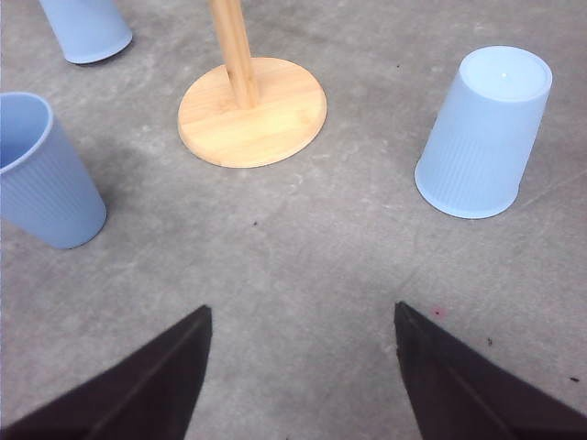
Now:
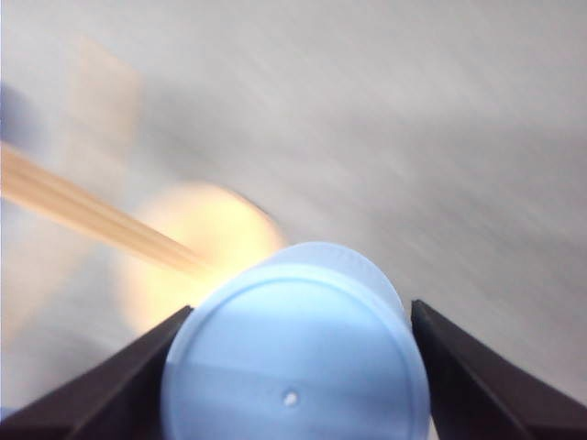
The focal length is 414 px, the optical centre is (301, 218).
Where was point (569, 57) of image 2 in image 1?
[563, 22]
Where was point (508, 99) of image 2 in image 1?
[518, 36]
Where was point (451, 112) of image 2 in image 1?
[475, 36]
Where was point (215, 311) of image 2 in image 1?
moved
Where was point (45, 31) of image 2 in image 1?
out of view
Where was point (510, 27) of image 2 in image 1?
out of view
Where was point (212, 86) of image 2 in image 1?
out of view
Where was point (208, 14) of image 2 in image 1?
out of view
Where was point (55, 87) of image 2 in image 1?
out of view
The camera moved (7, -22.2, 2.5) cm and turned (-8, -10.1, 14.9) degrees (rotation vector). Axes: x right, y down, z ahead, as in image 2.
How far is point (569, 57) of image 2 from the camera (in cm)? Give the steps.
Match in image 1: (563, 22)
Lens distortion: small
With the camera's turn undone = (563, 22) rotated by (8, 10.1, -14.9) degrees = (627, -178)
Shift in y = -178 − 57 = -235 px
Pixels from centre = -178 − 218 = -396 px
Depth = (focal length × move down − pixels from centre × move ahead) ÷ shift = (414 × (-22.2) − (-396) × 2.5) ÷ (-235) = (-9190.8 − (-990)) ÷ (-235) = -8200.8 ÷ (-235) = 34.9 cm
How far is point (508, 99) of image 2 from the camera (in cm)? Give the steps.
Match in image 1: (518, 36)
Lens distortion: small
With the camera's turn undone = (518, 36) rotated by (8, 10.1, -14.9) degrees = (570, -137)
Shift in y = -137 − 99 = -236 px
Pixels from centre = -137 − 218 = -355 px
Depth = (focal length × move down − pixels from centre × move ahead) ÷ shift = (414 × (-22.2) − (-355) × 2.5) ÷ (-236) = (-9190.8 − (-887.5)) ÷ (-236) = -8303.3 ÷ (-236) = 35.2 cm
